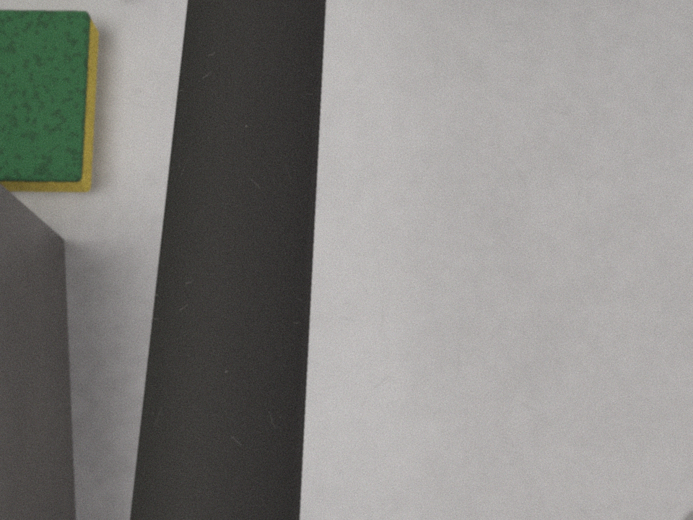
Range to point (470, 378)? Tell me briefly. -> Close to 71.1 centimetres.
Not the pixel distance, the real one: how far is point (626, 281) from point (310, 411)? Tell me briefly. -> About 20.9 centimetres, straight-line.
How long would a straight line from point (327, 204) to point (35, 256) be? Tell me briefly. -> 18.3 centimetres or so.
